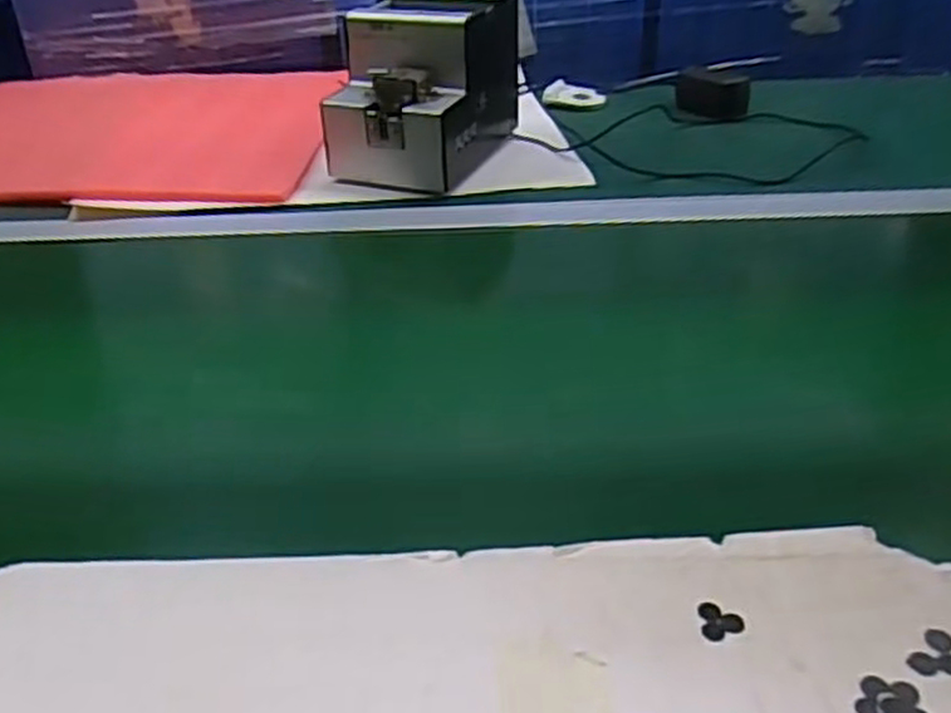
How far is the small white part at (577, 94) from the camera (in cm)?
99.4
